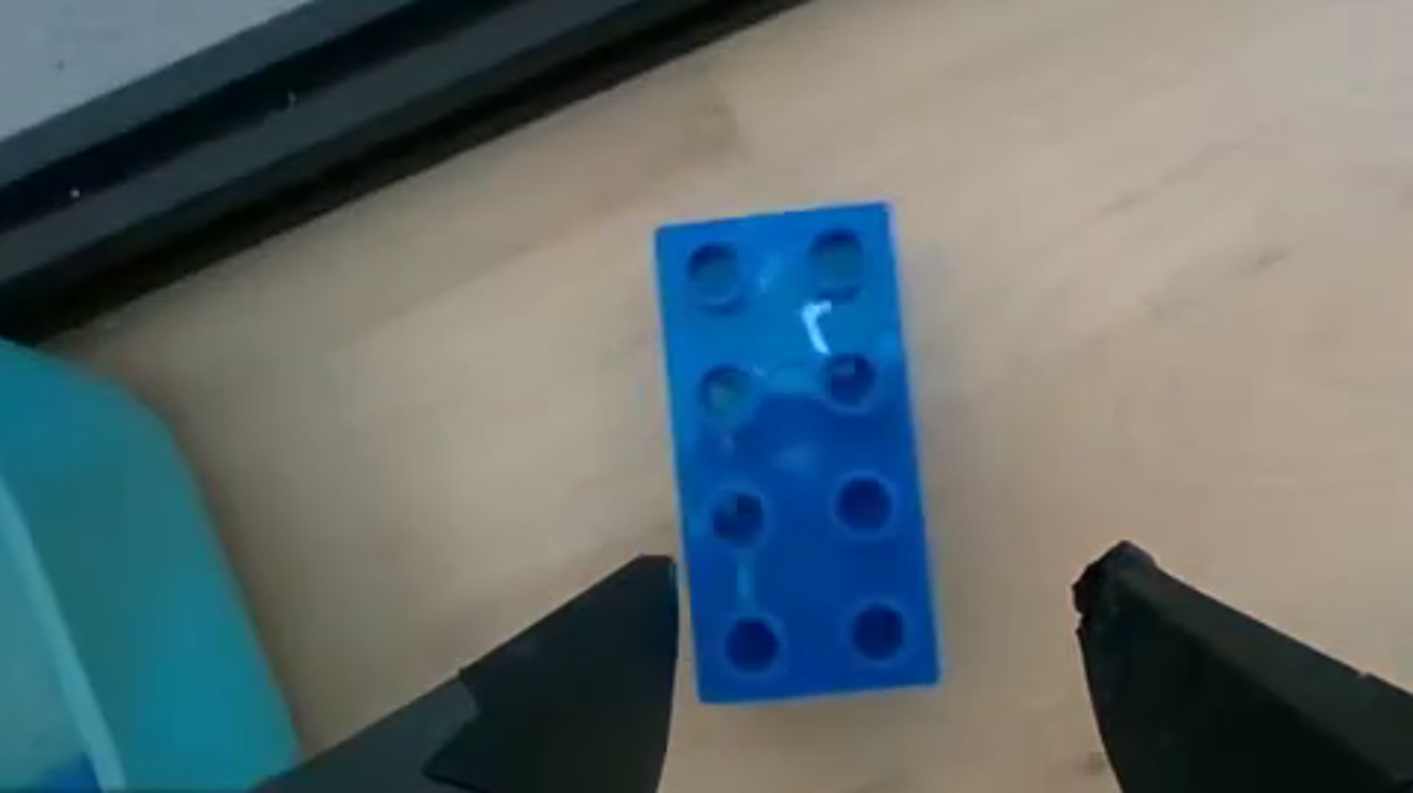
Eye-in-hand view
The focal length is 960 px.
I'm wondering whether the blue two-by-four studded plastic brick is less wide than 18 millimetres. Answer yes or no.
No.
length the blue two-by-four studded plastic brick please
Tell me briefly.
About 64 millimetres, I think.
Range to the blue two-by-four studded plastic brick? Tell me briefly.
Depth: 127 millimetres.
